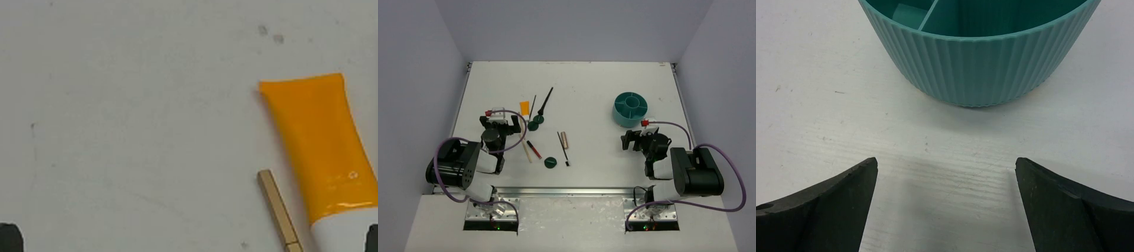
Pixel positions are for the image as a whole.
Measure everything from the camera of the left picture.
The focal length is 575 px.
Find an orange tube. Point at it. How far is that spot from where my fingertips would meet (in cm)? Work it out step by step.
Where the fingertips would meet: pixel (190, 237), depth ≈ 14.9 cm
Orange tube: pixel (325, 167), depth ≈ 25.9 cm
Ahead = object depth - fingertip depth = 25.9 - 14.9 = 11.0 cm
Right of the fingertips ≈ 5.7 cm
Down from the fingertips ≈ -1.9 cm
Distance = √(ahead² + right² + down²) = √(11.0² + 5.7² + (-1.9)²) = 12.5 cm
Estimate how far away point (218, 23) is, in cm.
33.2
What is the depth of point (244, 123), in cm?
28.9
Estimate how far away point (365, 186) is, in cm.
25.1
